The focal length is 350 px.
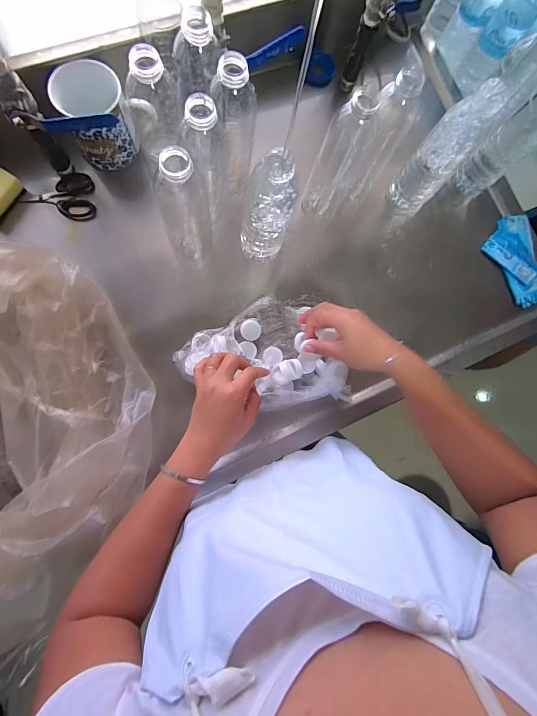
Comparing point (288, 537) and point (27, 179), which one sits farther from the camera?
point (27, 179)

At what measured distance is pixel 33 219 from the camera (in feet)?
1.829

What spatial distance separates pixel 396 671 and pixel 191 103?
1.575 feet

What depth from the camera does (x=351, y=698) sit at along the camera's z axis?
175 millimetres

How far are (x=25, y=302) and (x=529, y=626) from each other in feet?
1.970

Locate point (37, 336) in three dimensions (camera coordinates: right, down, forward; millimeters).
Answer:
(-315, -29, 473)

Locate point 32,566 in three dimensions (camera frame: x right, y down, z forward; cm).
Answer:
(-28.6, 25.2, 41.9)

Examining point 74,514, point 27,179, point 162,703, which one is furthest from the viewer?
point 27,179

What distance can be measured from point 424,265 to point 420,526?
0.461m

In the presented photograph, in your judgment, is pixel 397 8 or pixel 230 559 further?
pixel 397 8

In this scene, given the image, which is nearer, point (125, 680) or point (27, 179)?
point (125, 680)

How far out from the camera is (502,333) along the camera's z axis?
1.892 ft

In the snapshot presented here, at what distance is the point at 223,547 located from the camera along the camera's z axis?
0.262m

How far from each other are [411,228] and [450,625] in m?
0.569

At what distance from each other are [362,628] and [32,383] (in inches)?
19.15

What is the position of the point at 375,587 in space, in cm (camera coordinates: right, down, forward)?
(7.0, 15.0, 22.6)

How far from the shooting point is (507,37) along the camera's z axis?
549 mm

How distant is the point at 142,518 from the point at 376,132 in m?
0.558

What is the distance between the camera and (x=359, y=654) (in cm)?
19.1

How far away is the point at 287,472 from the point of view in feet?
1.336

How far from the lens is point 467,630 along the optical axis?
0.196 m

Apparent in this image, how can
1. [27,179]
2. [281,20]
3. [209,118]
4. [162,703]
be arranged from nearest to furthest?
[162,703] < [209,118] < [27,179] < [281,20]

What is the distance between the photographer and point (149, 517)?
37.9cm
